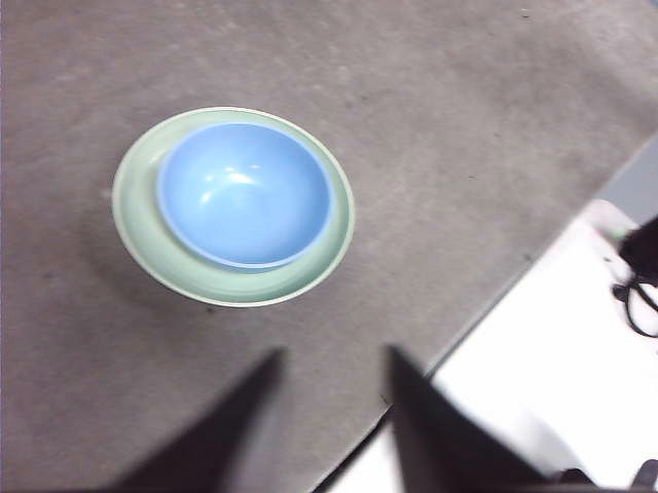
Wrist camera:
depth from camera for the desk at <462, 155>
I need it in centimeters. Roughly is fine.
52 cm
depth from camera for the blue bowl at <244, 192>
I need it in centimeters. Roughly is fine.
42 cm
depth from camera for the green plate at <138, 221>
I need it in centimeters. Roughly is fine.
38 cm
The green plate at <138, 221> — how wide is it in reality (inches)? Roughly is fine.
8 in
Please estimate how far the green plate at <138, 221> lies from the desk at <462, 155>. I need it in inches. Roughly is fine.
13 in
